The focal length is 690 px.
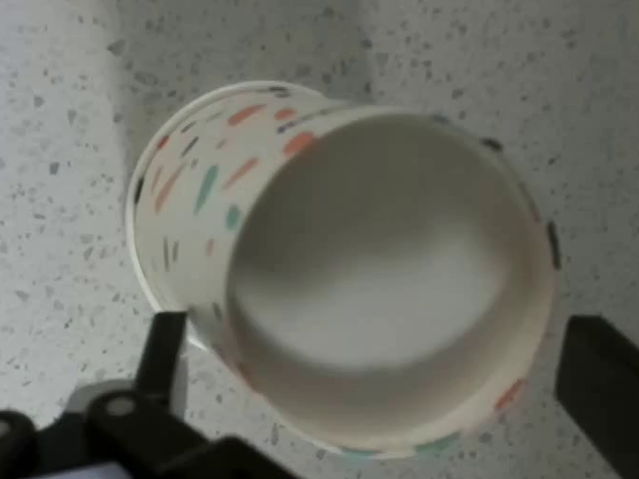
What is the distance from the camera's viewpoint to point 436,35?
0.23 metres

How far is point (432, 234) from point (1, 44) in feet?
0.45

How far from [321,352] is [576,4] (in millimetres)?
161

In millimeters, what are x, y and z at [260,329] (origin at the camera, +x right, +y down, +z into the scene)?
(-13, 20, 151)

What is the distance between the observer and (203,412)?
0.23 metres

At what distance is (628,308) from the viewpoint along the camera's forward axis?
0.27 meters

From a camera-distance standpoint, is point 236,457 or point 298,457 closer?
point 236,457

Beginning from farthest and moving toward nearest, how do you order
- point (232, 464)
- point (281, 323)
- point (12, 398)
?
1. point (12, 398)
2. point (281, 323)
3. point (232, 464)

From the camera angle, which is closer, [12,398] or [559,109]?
[12,398]

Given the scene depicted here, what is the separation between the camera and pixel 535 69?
246 millimetres

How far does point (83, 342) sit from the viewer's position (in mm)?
214

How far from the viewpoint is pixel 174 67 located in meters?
0.21

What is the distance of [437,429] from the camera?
15.4 centimetres

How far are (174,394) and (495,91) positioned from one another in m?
0.16

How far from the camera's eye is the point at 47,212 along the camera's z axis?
0.675ft

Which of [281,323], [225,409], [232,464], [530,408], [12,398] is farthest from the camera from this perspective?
[530,408]

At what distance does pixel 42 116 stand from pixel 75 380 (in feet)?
0.27

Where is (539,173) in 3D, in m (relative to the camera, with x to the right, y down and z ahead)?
(0.075, -0.022, 0.251)

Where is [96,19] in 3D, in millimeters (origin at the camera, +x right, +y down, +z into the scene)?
(-66, -65, 203)

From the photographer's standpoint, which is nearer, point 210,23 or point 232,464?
point 232,464

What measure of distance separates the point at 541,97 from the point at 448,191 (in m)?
0.11

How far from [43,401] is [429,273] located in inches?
5.22

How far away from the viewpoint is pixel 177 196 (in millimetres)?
172
